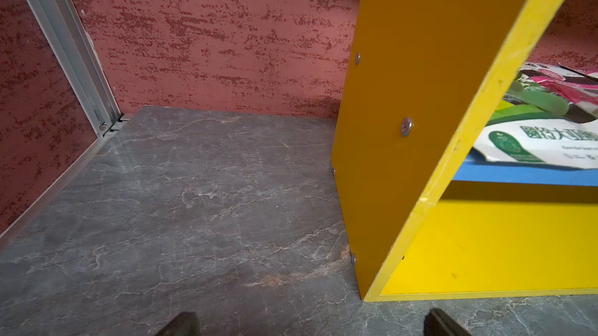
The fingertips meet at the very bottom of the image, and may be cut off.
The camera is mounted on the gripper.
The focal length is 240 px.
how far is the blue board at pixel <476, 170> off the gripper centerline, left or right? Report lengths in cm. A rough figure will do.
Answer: 8 to the right
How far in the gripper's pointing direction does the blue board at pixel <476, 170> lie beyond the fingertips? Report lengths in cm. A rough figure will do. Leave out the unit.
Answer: 4
